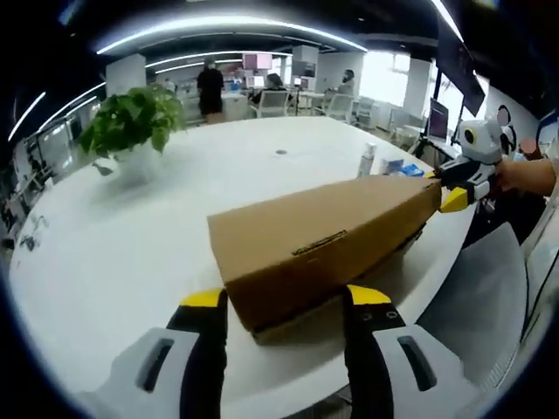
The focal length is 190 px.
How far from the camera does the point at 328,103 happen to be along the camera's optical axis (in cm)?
294.7

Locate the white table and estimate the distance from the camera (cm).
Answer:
(131, 235), 28.4 cm

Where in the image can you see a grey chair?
(490, 297)

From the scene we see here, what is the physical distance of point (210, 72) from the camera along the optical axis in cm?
194.3

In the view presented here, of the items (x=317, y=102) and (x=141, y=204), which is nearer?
(x=141, y=204)

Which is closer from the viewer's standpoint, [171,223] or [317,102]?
[171,223]

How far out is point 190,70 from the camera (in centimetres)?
388.5

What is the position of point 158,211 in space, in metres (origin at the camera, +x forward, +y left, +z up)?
(0.348, 0.292, -0.008)

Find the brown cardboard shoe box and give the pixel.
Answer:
[323,231]

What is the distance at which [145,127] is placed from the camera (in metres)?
0.337

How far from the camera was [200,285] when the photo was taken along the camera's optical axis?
0.234m

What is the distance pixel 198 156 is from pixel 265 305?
0.619 metres

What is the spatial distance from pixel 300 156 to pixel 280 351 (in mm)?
556

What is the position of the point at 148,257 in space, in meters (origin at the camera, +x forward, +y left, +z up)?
(0.254, 0.245, -0.087)

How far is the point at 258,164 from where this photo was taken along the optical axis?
539mm

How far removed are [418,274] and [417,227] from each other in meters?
0.184

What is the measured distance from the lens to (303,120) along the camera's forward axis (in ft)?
3.521

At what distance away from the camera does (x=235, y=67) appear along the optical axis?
14.013 ft

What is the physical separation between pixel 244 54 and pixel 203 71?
3.087ft

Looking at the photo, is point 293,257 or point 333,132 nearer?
point 293,257
